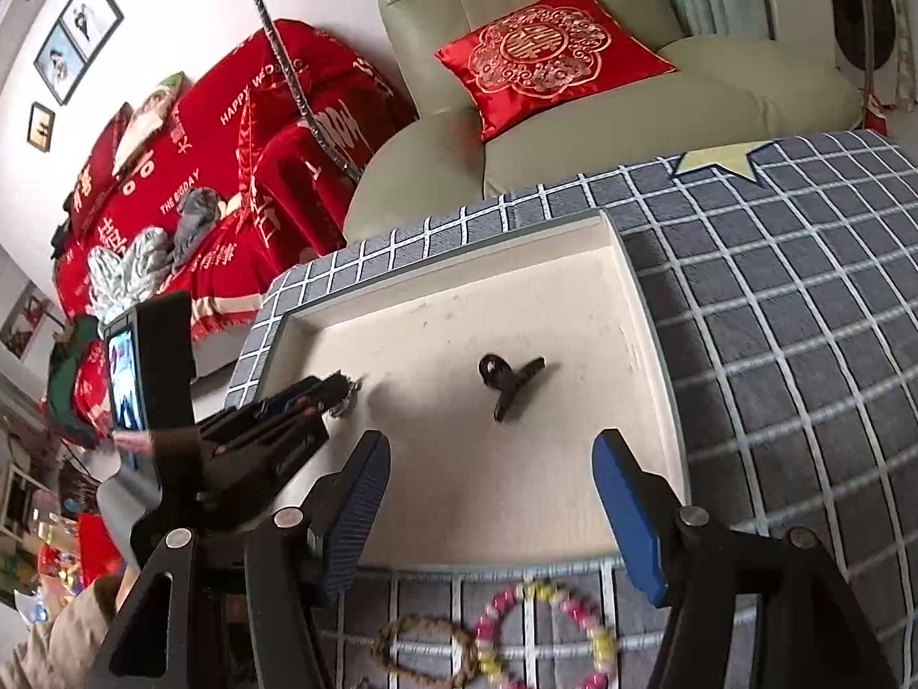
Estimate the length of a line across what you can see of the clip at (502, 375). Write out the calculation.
True size ≈ 2.9 cm
Endpoints: (481, 359), (521, 390)
Apparent size = √((521 − 481)² + (390 − 359)²) = 51 px
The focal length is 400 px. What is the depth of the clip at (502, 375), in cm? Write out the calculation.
Distance = focal length × true size ÷ apparent size = 400 × 2.9 ÷ 51 = 22.7 cm
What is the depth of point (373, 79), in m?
1.142
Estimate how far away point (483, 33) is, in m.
0.731
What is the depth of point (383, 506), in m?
0.224
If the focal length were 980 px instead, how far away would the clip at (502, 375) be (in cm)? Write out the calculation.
Distance = focal length × true size ÷ apparent size = 980 × 2.9 ÷ 51 = 55.7 cm
